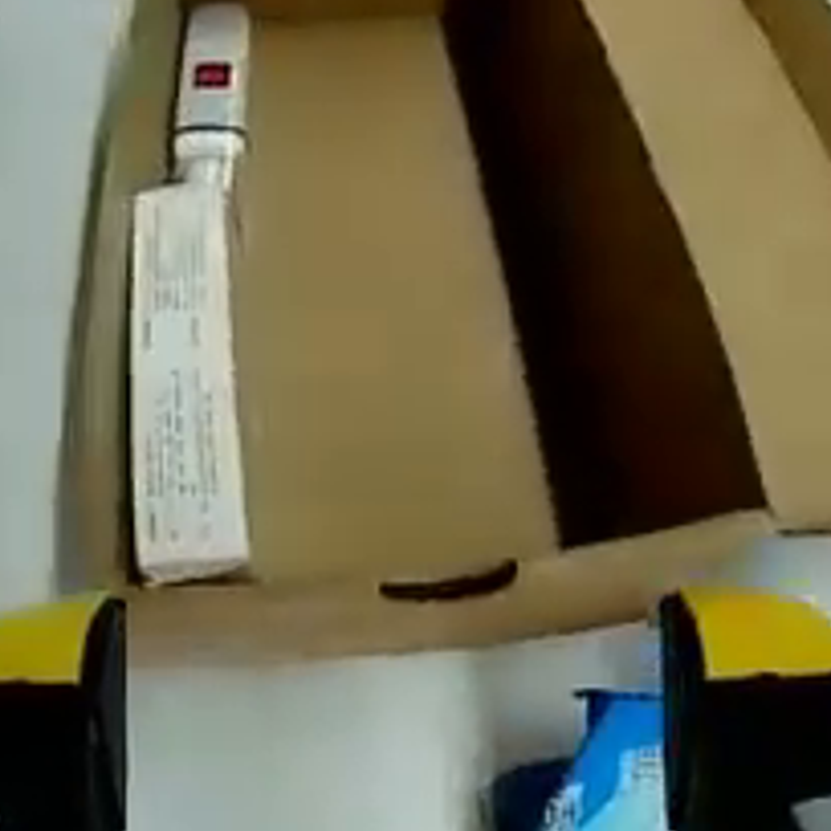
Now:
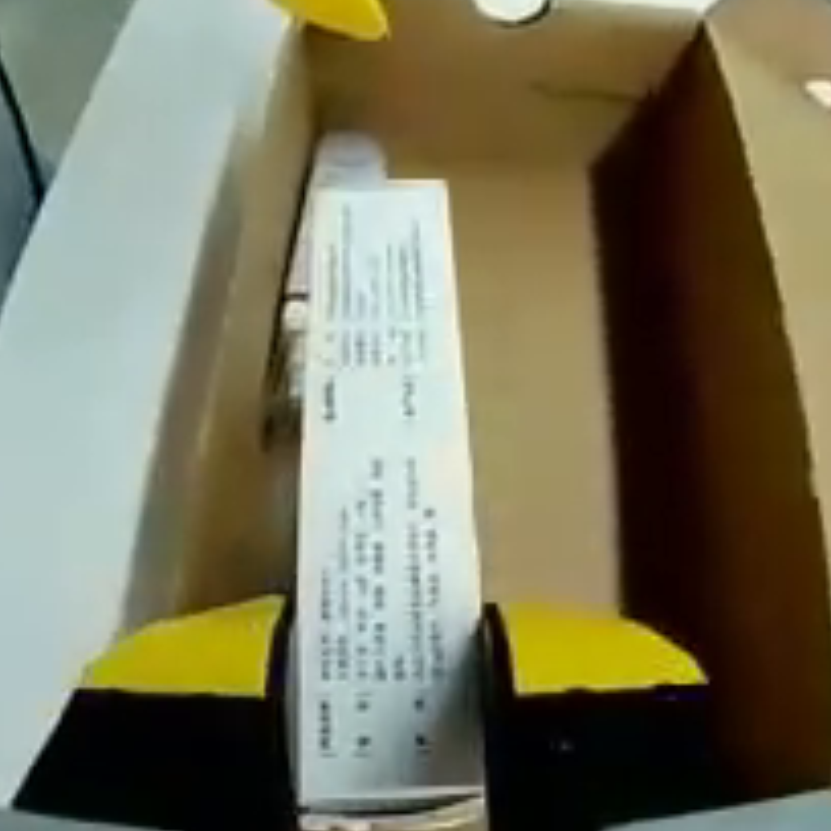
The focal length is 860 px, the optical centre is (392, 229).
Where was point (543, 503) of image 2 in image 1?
[437, 301]
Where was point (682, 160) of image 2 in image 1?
out of view
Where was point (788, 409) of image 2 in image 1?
[631, 144]
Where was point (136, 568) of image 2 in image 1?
[68, 418]
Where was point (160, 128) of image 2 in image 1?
[47, 51]
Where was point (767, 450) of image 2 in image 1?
[622, 188]
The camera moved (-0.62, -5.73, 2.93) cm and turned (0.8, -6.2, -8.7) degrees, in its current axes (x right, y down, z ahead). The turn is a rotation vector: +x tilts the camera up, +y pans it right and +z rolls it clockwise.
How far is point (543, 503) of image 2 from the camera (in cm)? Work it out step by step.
Same point in image 1: (437, 301)
Lens distortion: too large to triangulate
Depth ≈ 27.6 cm
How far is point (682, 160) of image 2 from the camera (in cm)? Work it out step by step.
Same point in image 1: out of view, so can't triangulate
Depth ≈ 30.7 cm
